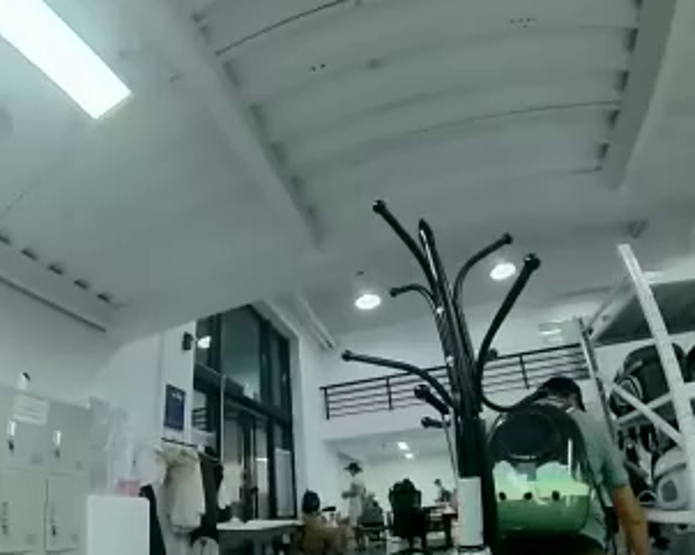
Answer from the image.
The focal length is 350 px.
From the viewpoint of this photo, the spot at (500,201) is 2.34 meters away.
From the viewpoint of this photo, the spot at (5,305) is 1.80 meters away.
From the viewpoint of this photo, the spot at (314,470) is 4.59 meters away.
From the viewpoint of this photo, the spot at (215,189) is 1.98 meters away.
